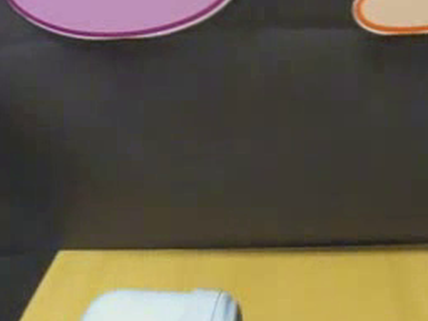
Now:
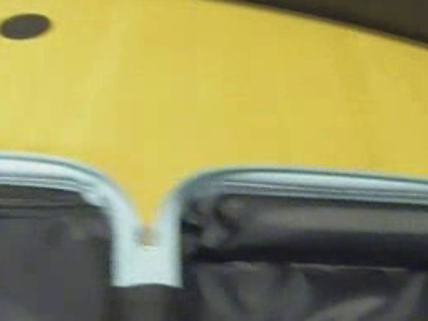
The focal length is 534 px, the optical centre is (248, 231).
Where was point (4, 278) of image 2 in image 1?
out of view
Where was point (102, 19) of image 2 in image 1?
[192, 290]
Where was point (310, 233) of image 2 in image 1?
out of view
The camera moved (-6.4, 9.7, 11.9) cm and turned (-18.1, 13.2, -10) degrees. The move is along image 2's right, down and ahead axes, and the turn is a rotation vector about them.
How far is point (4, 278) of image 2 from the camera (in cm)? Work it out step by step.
In image 1: out of view, so can't triangulate
Depth by eye ≈ 23.5 cm
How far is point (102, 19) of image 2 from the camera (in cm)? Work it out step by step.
In image 1: (192, 290)
Lens distortion: too large to triangulate
Depth by eye ≈ 48.4 cm
